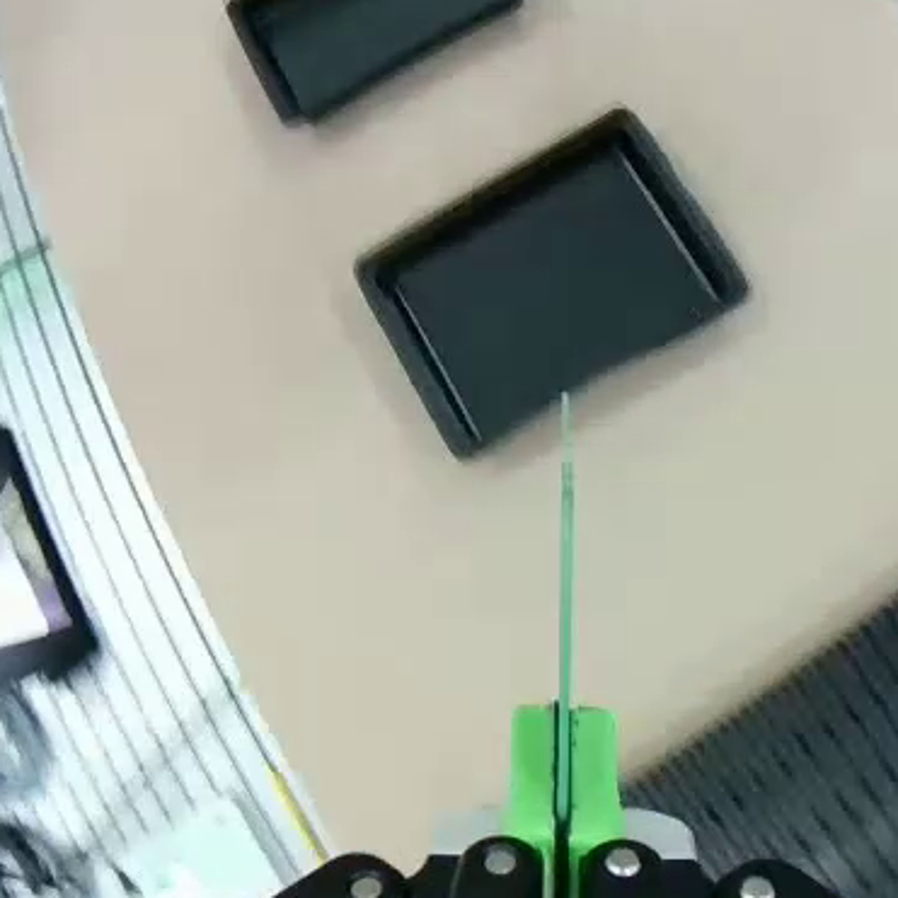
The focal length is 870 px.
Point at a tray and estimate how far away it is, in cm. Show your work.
Position in the image: (584, 260)
Opposite edges: (403, 363), (691, 198)
Size in pixels = √((691 − 403)² + (363 − 198)²) = 332 px
Actual size ≈ 19.1 cm
Depth = focal length × actual size / size in pixels = 870 × 19.1 / 332 = 50.1 cm
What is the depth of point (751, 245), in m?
0.492
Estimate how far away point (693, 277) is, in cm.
49.2
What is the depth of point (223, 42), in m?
0.541
